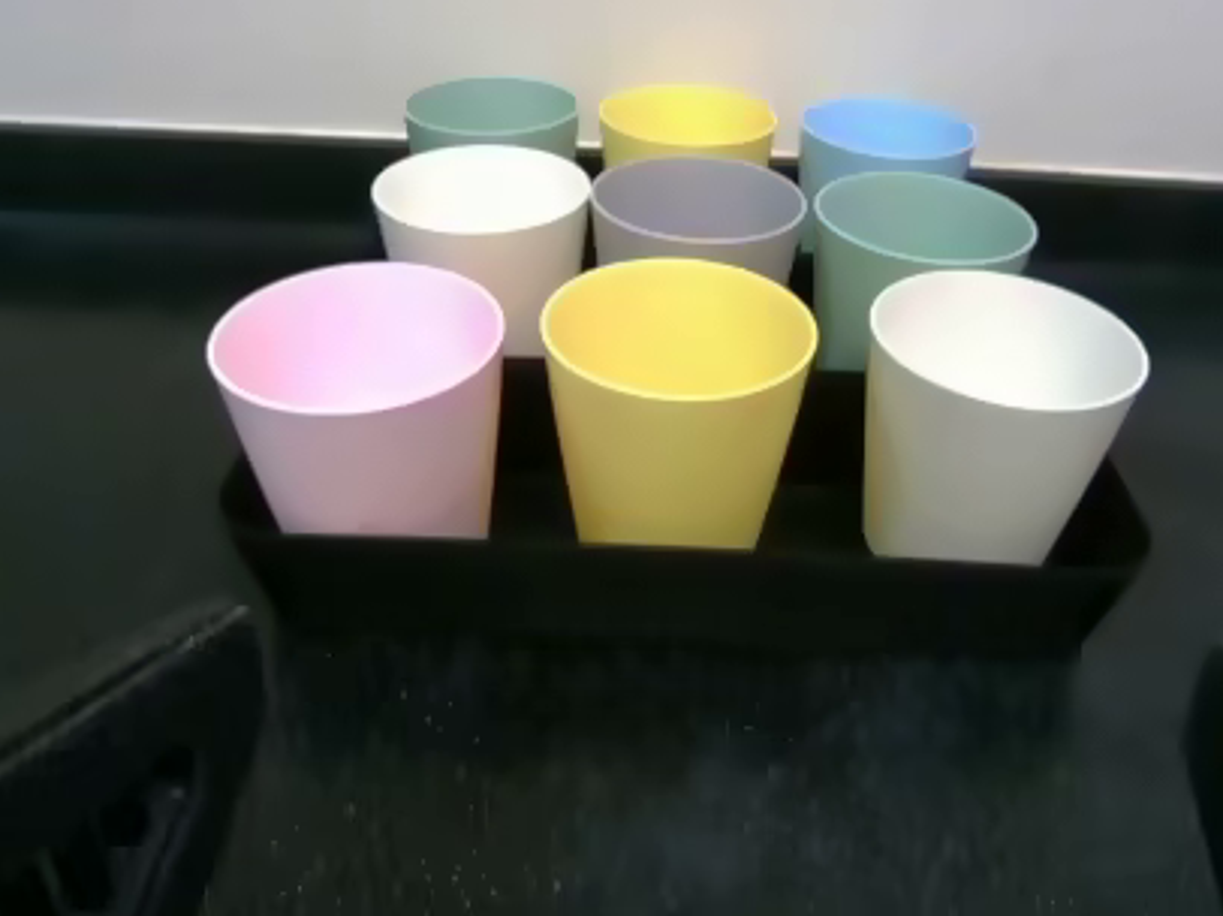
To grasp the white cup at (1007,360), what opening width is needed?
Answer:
about 0.069 m
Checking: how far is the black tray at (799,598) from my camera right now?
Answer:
about 0.283 m
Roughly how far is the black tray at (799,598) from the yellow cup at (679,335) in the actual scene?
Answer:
about 0.089 m
